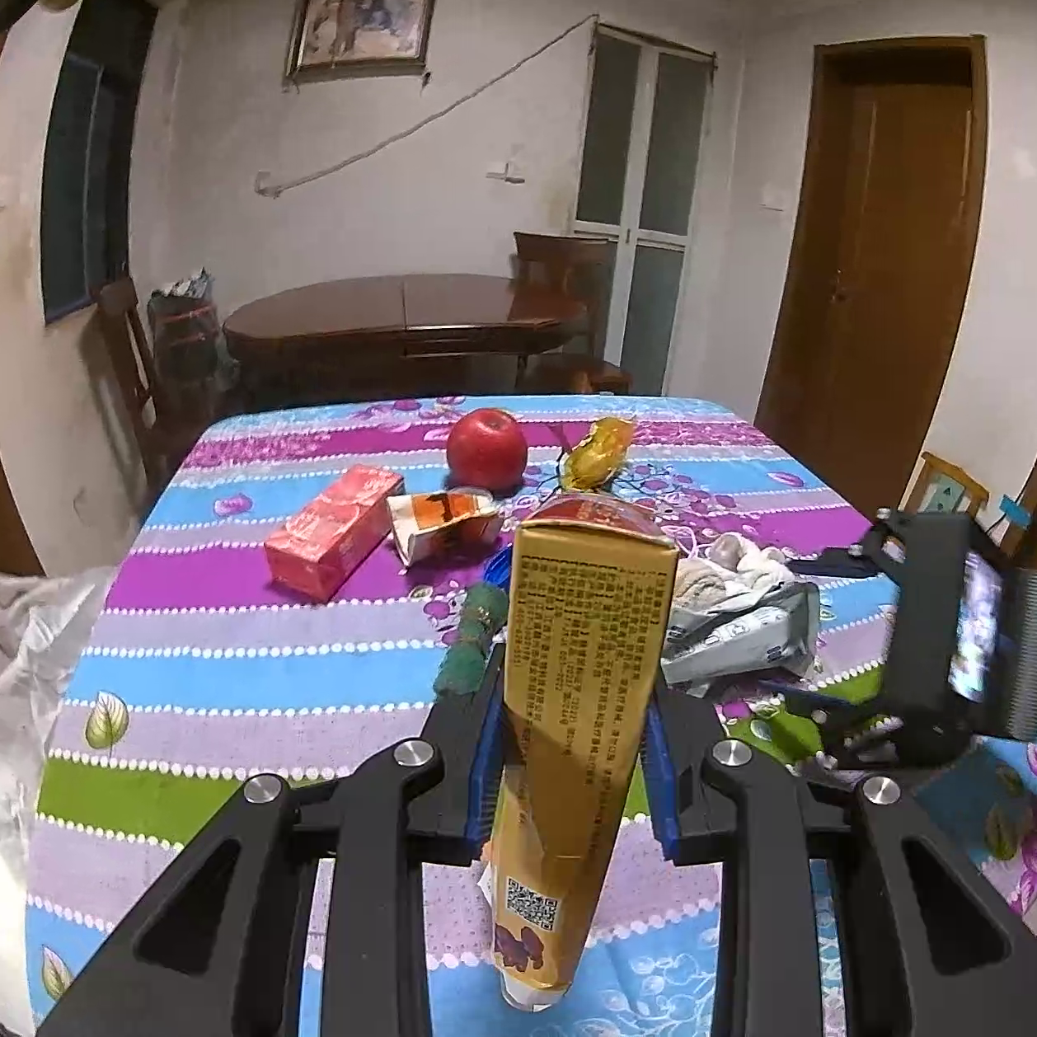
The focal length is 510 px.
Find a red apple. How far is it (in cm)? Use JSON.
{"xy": [484, 447], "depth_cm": 43.5}
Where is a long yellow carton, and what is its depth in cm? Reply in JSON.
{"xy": [594, 565], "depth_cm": 8.5}
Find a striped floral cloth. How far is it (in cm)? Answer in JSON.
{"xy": [204, 681], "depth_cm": 24.5}
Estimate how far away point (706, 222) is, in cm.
214.0
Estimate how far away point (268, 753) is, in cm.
21.9
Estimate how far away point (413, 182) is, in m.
1.674
